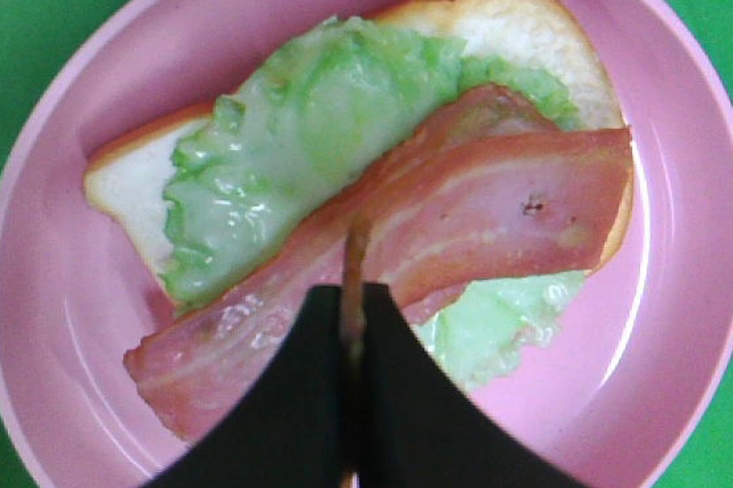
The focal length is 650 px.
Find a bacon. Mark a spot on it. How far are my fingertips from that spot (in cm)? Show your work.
Where the fingertips would meet: pixel (342, 331), depth ≈ 12.1 cm
Bacon: pixel (492, 194), depth ≈ 16.7 cm
Ahead = object depth - fingertip depth = 16.7 - 12.1 = 4.6 cm
Right of the fingertips ≈ 3.8 cm
Down from the fingertips ≈ -2.3 cm
Straight-line distance = √(ahead² + right² + down²) = √(4.6² + 3.8² + (-2.3)²) = 6.4 cm
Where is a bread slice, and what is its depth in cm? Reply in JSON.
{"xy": [503, 15], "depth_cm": 16.7}
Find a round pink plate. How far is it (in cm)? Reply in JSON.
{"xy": [606, 401], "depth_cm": 21.7}
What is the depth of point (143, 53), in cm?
15.8
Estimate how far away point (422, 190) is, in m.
0.162
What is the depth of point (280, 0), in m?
0.163
